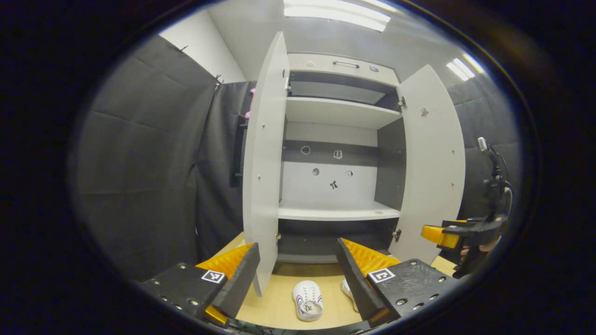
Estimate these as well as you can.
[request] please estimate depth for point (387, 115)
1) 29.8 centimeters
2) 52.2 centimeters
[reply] 2
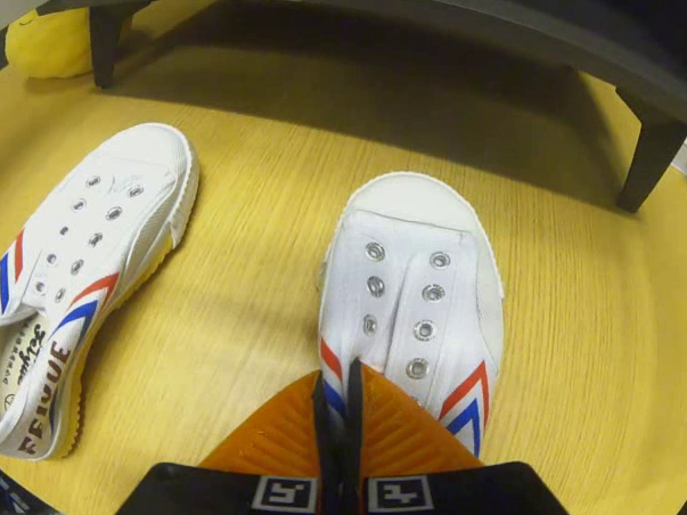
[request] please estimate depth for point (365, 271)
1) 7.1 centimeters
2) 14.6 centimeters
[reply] 2
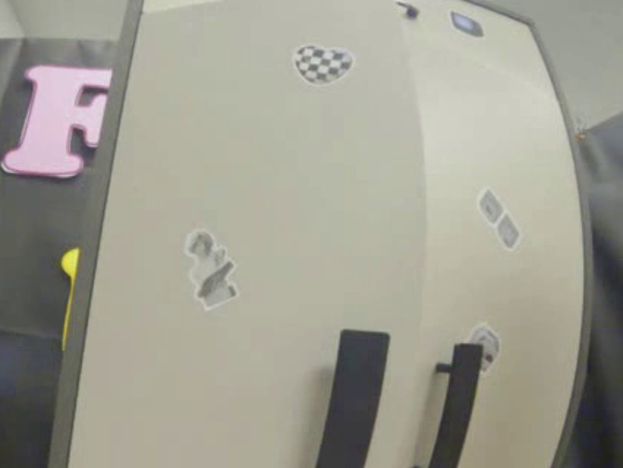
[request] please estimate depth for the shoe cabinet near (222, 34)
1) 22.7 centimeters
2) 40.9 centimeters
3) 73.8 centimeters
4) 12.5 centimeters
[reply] 2
